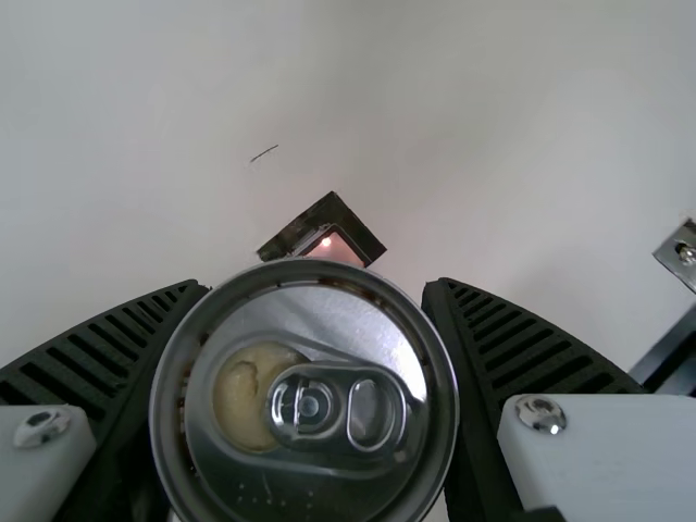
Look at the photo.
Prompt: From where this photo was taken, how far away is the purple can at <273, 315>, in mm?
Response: Roughly 93 mm.

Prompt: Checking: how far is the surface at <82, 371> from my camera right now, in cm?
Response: 8.4 cm, roughly.

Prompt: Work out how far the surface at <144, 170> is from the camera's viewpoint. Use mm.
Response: Looks like 315 mm.

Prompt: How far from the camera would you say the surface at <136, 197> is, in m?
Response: Roughly 0.310 m from the viewpoint.

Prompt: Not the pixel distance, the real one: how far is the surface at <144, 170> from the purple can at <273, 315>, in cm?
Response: The distance is about 27.2 cm.

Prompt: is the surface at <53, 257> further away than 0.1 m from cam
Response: yep

